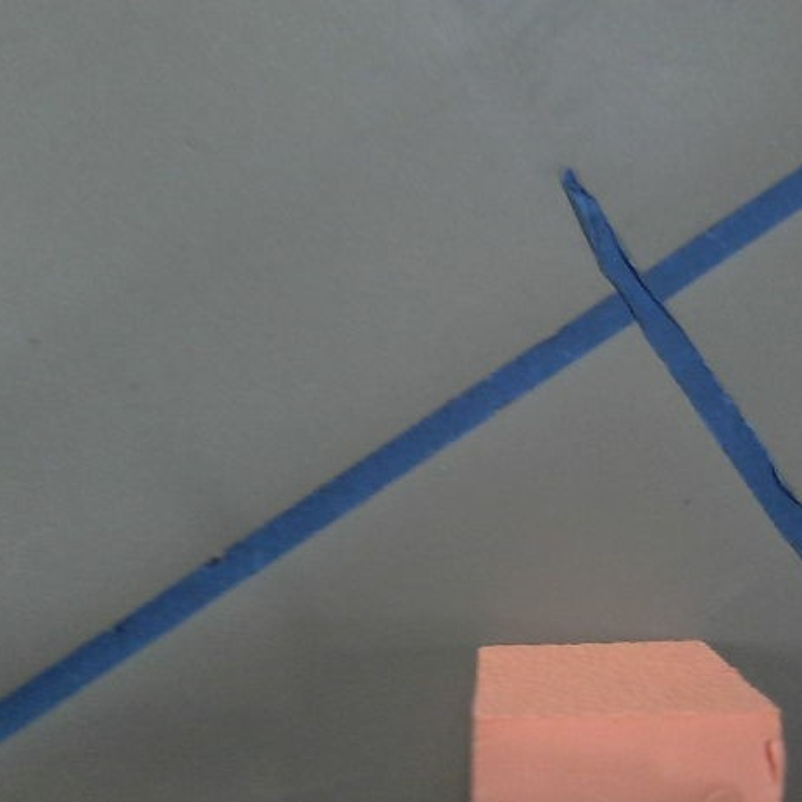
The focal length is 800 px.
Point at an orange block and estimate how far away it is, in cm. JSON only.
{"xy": [647, 733], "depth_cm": 15.3}
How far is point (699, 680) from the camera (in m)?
0.177
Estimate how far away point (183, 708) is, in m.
0.209
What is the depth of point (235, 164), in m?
0.219
